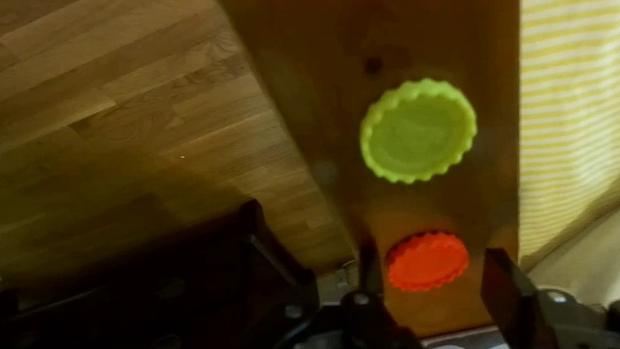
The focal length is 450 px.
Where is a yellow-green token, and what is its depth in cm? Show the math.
Location: (419, 131)
Endpoints: (363, 159), (470, 104)
Span in pixels = √((470 − 363)² + (159 − 104)²) = 120 px
Real span ≈ 3.2 cm
Depth = focal length × real span / span in pixels = 450 × 3.2 / 120 = 12.0 cm
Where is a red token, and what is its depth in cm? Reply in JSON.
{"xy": [428, 261], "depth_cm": 17.0}
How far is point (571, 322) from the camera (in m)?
0.109
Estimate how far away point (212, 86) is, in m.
1.022
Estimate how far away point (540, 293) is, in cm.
12.9
